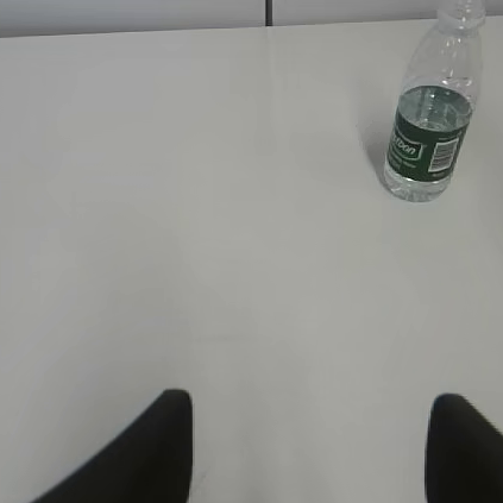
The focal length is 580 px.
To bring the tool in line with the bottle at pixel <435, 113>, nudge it right.
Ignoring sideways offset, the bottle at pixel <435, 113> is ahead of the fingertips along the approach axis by 35.0 centimeters.
